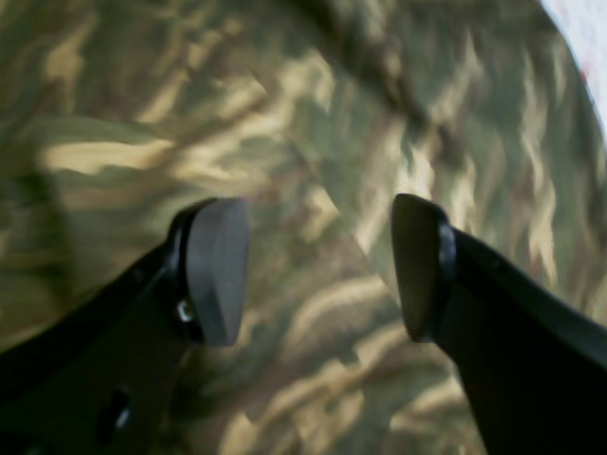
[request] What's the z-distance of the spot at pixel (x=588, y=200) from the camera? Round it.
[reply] The spot at pixel (x=588, y=200) sits about 0.23 m away.
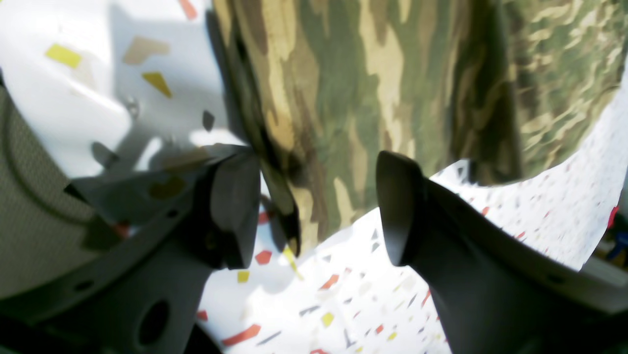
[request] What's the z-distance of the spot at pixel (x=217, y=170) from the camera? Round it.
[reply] The spot at pixel (x=217, y=170) sits about 0.08 m away.
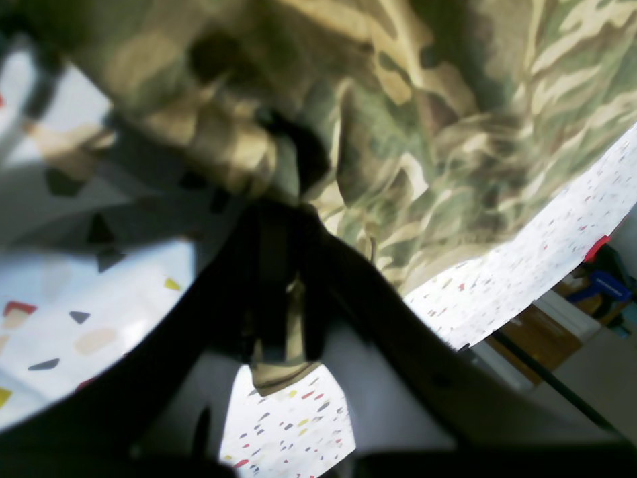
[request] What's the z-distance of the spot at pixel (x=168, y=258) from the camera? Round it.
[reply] The spot at pixel (x=168, y=258) sits about 0.12 m away.
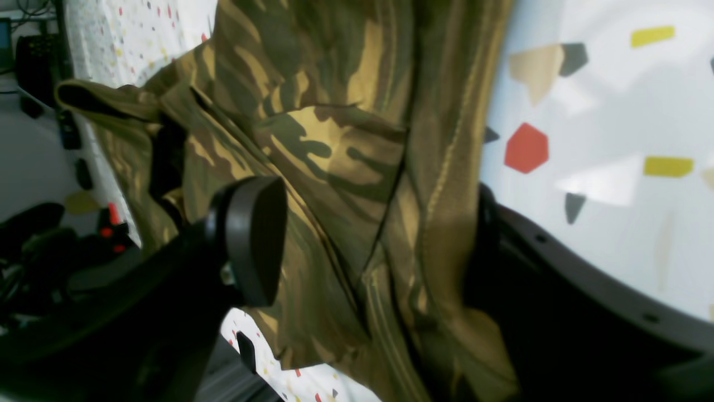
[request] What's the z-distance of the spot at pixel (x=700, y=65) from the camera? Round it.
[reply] The spot at pixel (x=700, y=65) sits about 0.06 m away.
